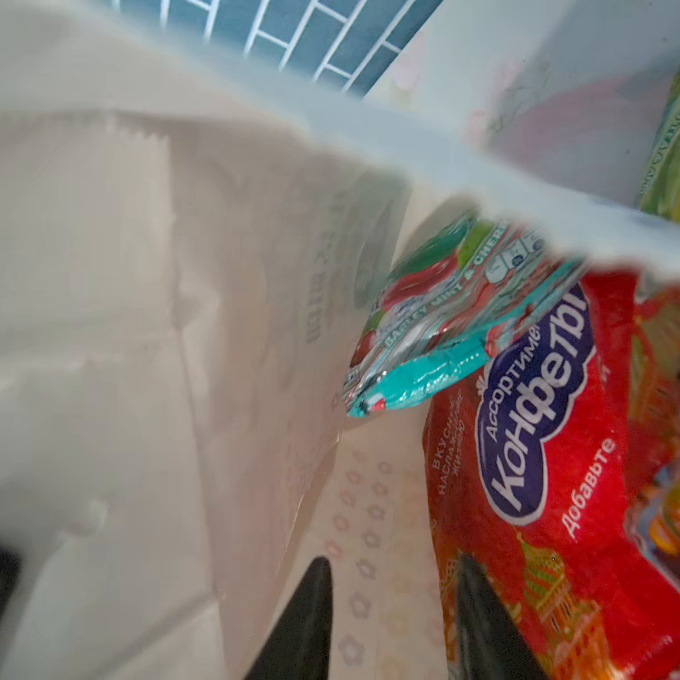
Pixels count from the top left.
From the fingertips, the distance to the large red packet comes to ninety-three millimetres.
